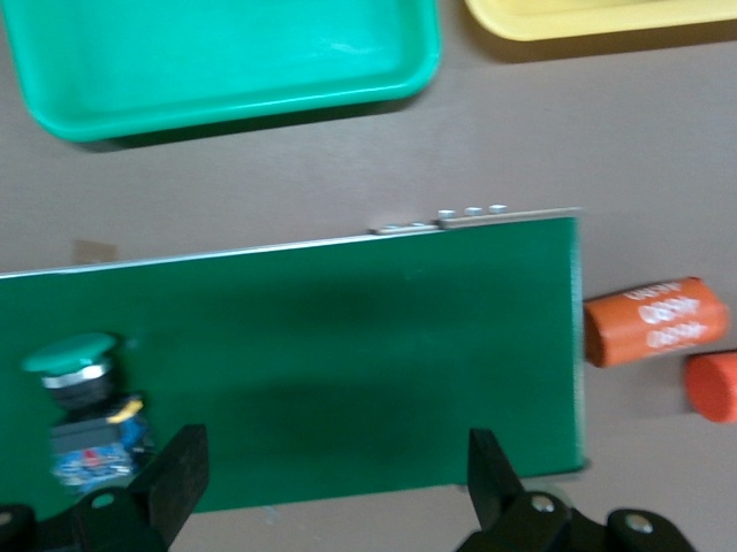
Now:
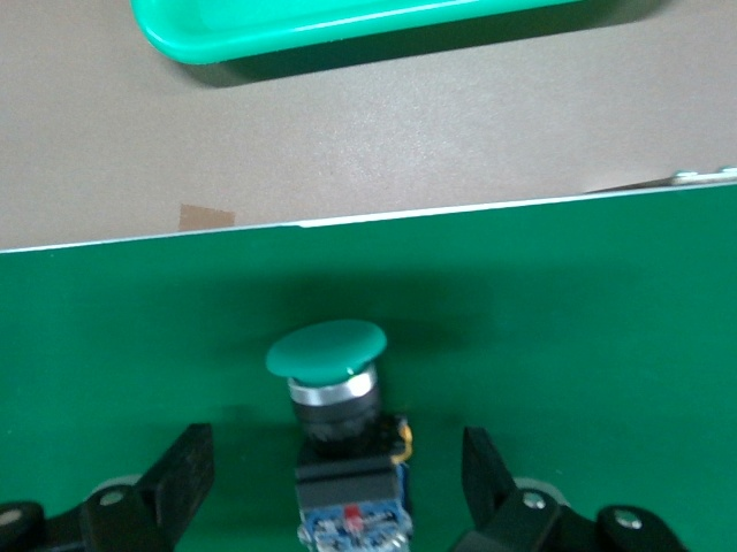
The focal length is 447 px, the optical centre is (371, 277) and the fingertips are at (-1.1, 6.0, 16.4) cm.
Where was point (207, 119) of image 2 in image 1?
[92, 176]
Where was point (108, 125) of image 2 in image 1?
[13, 180]
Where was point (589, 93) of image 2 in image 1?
[368, 160]
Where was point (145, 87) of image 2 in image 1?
[43, 153]
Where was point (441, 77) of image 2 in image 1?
[267, 148]
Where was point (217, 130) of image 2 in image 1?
[99, 185]
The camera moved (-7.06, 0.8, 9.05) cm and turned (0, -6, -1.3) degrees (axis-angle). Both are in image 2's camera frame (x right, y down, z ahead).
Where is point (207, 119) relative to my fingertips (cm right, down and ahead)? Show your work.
Match in image 1: (92, 176)
Lens distortion: small
Corrected for the turn = (92, 176) rotated by (0, 6, 1.3) degrees = (155, 176)
Parallax in y = 176 − 119 = 57 px
Pixels from centre = 176 − 277 = -101 px
Depth = (focal length × move down − pixels from centre × move ahead) / parallax = (447 × 0.8 − (-101) × 9.05) / 57 = (357.6 − (-914.05)) / 57 = 1271.65 / 57 = 22.3 cm
Right of the camera = (x − centre x) × depth / focal length = (207 − 371) × 22.3 / 447 = -8.2 cm
Down from the camera = (y − centre y) × depth / focal length = (119 − 277) × 22.3 / 447 = -7.9 cm
Offset = (right, down, depth) − fingertips = (-8.2, -7.9, 22.3) − (-1.1, 6.0, 16.4) = (-7.1, -13.9, 5.9) cm
Would closing now pinch that exact spot? no
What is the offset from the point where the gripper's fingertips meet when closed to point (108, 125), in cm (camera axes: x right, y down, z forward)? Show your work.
Match in image 1: (13, 180)
Lens distortion: small
Corrected for the turn = (13, 180) rotated by (0, 6, 1.3) degrees = (86, 180)
Parallax in y = 180 − 125 = 55 px
Pixels from centre = 180 − 277 = -97 px
Depth = (focal length × move down − pixels from centre × move ahead) / parallax = (447 × 0.8 − (-97) × 9.05) / 55 = (357.6 − (-877.85)) / 55 = 1235.45 / 55 = 22.5 cm
Right of the camera ≈ -13.4 cm
Down from the camera ≈ -7.8 cm
Offset = (right, down, depth) − fingertips = (-13.4, -7.8, 22.5) − (-1.1, 6.0, 16.4) = (-12.3, -13.8, 6.1) cm
Would closing now pinch that exact spot? no
